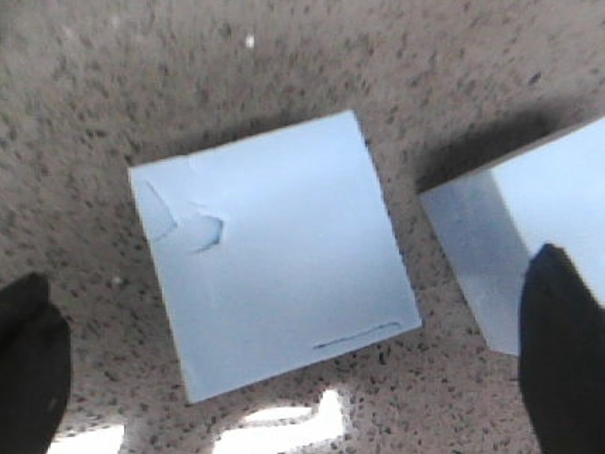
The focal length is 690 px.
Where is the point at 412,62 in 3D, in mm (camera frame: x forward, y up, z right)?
(248, 60, 40)

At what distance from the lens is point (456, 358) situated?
24.0cm

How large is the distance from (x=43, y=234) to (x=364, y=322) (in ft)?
0.36

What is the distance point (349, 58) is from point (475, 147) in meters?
0.06

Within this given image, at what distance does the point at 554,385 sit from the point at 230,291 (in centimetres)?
9.3

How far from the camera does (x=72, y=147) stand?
226 millimetres

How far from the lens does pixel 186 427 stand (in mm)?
225

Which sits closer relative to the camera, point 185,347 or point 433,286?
point 185,347

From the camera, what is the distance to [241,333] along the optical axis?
0.17m

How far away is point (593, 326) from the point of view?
0.09 metres

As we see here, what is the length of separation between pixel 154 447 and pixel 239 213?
0.09 metres

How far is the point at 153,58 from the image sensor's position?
0.23m

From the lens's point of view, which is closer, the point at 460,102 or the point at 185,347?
the point at 185,347

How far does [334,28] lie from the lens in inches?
9.62

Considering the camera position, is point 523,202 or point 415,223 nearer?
point 523,202

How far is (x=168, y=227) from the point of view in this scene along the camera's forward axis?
6.72 inches

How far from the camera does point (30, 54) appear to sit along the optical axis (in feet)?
0.74

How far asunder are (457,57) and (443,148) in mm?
35

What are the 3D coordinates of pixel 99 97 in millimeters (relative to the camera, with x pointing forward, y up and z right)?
(229, 43, -67)

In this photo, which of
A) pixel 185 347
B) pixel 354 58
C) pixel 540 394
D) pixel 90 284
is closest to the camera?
pixel 540 394

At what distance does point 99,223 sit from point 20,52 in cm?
6.2

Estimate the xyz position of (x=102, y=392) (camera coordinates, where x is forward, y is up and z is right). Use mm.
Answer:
(222, -51, -62)

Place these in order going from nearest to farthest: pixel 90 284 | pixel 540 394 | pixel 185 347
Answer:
1. pixel 540 394
2. pixel 185 347
3. pixel 90 284
